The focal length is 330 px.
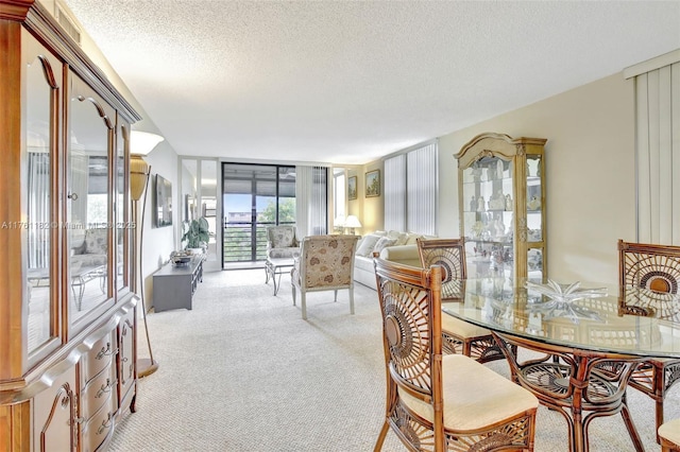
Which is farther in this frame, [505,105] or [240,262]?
[240,262]

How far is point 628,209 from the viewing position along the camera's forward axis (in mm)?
2840

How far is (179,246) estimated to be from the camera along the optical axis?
671 cm

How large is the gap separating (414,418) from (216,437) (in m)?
1.15

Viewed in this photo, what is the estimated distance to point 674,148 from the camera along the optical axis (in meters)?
2.55

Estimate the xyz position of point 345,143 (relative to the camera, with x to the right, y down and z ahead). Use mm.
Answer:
(103, -1453, 5805)

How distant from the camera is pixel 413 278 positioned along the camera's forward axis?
112 centimetres

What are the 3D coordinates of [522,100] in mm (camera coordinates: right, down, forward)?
(1975, -1365, 3566)

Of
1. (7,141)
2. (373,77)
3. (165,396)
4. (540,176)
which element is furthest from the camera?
(540,176)

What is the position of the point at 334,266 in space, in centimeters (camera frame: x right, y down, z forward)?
(-7, 50, 403)

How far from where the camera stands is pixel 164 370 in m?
2.54

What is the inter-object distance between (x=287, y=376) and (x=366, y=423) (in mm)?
784

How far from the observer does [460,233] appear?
14.5 ft

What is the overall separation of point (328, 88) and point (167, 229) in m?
3.91

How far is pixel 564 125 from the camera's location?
3334mm

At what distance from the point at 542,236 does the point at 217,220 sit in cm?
625

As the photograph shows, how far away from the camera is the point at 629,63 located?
266 centimetres

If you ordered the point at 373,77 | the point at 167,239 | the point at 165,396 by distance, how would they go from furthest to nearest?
the point at 167,239, the point at 373,77, the point at 165,396

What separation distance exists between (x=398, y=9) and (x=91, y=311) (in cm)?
226

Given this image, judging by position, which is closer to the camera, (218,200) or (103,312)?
(103,312)

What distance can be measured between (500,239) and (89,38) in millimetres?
4113

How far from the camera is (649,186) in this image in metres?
2.69
